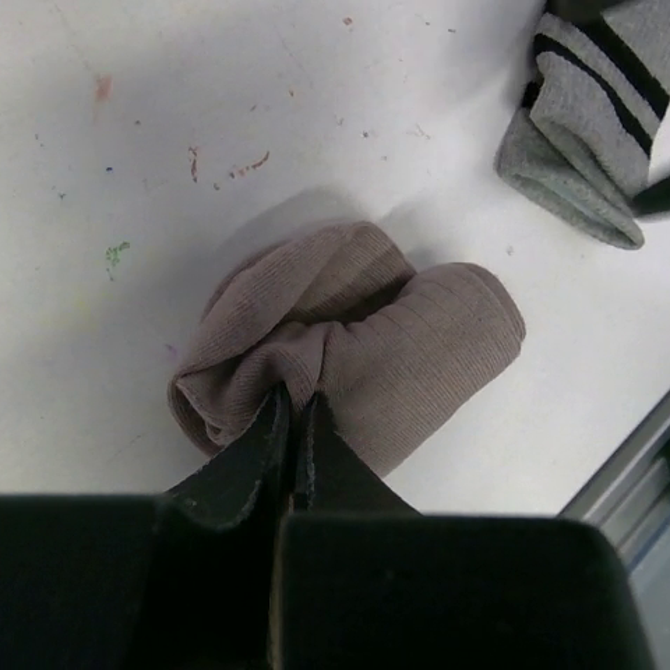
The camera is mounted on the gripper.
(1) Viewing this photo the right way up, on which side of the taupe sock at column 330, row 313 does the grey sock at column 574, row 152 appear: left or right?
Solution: right
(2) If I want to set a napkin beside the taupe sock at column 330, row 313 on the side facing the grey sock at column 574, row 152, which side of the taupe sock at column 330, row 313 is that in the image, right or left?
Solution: right
